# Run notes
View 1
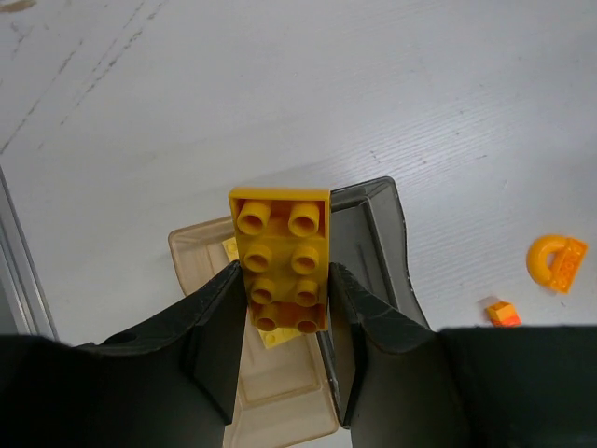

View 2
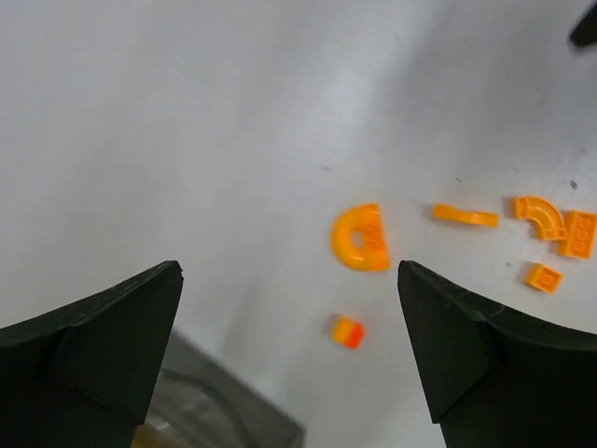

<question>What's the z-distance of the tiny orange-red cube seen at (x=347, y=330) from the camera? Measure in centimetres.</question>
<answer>Approximately 25.8 cm.</answer>
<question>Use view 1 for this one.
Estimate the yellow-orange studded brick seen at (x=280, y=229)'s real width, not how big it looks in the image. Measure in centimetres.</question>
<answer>Approximately 3.1 cm.</answer>
